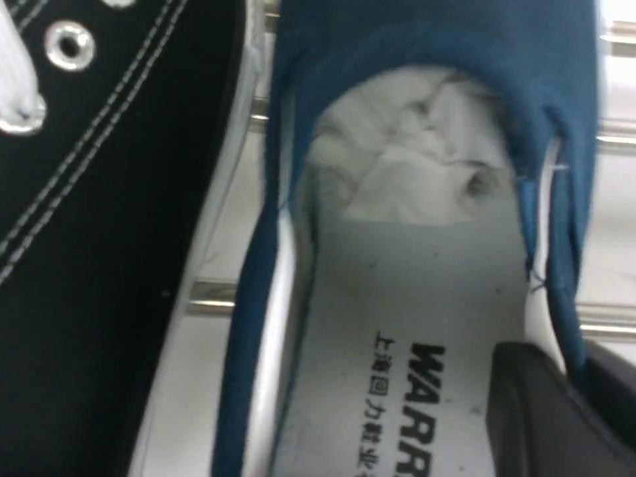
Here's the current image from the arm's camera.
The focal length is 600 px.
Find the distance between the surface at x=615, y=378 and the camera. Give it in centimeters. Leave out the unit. 9.6
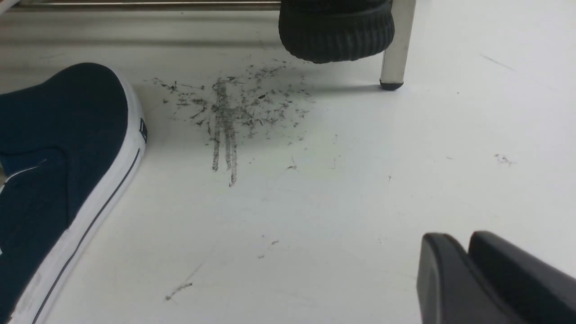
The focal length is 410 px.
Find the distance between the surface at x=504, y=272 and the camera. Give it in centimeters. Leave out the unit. 9.6
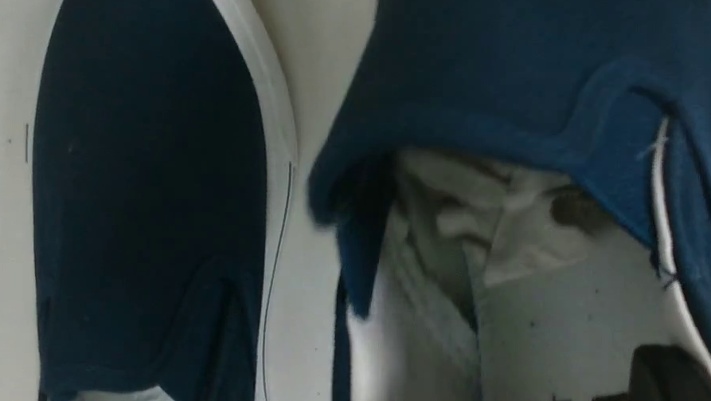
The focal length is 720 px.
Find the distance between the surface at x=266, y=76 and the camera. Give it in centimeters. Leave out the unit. 27.9
